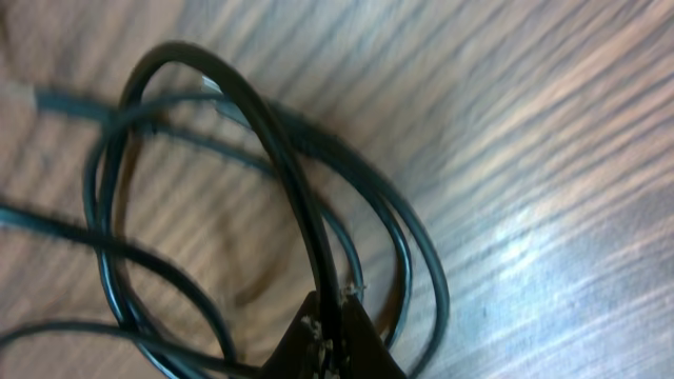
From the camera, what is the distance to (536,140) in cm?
11.8

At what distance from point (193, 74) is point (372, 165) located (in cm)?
7.0

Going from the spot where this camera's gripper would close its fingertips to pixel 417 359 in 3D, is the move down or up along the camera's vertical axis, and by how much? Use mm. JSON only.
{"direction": "down", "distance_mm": 39}

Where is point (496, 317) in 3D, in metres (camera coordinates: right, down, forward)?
(0.064, 0.052, 0.138)

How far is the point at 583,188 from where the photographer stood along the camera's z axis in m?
0.12

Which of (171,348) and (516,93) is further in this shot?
(171,348)

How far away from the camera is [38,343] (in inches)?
6.11

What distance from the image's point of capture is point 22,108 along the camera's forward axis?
12.6cm

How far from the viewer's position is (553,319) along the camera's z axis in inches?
5.37

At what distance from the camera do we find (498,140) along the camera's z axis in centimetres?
11.9

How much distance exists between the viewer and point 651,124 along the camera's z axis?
0.375 ft

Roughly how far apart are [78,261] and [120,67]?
0.08m

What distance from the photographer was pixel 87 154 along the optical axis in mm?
129

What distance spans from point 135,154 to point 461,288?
13.6 centimetres

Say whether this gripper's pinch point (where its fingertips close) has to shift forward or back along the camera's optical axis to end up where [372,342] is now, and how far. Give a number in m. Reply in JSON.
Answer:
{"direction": "back", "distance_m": 0.030}

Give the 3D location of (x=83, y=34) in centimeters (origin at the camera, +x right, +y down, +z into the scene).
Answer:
(-8.8, -5.4, 11.7)

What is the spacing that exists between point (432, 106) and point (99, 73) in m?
0.12

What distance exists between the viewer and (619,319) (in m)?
0.14

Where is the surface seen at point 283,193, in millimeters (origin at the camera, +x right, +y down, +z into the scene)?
(-20, 1, 128)

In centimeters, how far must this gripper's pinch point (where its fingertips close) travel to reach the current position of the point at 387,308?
5.1

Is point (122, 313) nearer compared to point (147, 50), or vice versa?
point (147, 50)

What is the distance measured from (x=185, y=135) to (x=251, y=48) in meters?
0.04

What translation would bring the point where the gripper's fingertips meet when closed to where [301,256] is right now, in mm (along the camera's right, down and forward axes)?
(-13, -8, 39)

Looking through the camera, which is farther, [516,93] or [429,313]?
[429,313]
